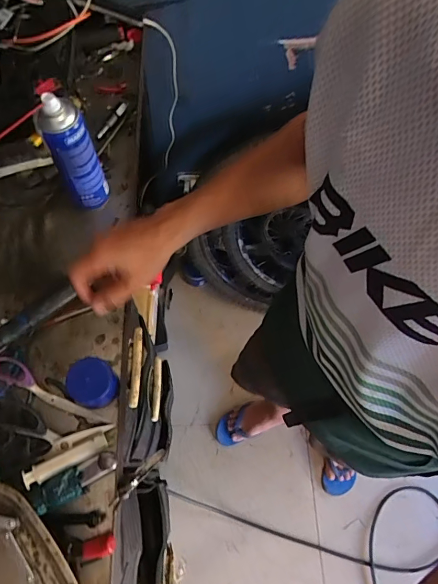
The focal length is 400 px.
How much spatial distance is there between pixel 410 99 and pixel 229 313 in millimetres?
1295

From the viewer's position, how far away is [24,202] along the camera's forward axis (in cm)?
68.5

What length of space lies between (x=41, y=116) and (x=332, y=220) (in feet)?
1.408

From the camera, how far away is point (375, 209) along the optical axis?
26.8 cm

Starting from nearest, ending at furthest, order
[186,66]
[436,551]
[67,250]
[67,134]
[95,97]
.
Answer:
[67,134], [67,250], [95,97], [186,66], [436,551]

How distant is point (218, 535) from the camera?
1.208m

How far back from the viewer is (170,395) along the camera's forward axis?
1.190m

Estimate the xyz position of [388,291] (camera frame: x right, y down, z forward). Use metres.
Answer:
(0.119, 0.000, 0.288)

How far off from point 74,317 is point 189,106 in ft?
2.498

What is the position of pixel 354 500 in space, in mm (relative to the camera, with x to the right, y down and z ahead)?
(430, 665, 1281)

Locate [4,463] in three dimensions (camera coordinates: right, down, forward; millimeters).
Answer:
(-279, 224, 503)

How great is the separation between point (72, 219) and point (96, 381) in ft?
0.987

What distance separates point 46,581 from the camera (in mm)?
441

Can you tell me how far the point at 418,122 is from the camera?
22.9 cm

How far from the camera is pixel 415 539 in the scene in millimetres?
1224

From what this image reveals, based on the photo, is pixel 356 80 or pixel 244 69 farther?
pixel 244 69

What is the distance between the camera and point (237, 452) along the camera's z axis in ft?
4.287

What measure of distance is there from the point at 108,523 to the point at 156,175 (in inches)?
41.49

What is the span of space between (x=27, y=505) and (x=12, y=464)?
82 millimetres

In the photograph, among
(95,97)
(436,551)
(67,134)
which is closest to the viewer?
(67,134)

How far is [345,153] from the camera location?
27.6 centimetres

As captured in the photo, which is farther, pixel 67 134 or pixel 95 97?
pixel 95 97

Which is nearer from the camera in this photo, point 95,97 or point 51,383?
point 51,383
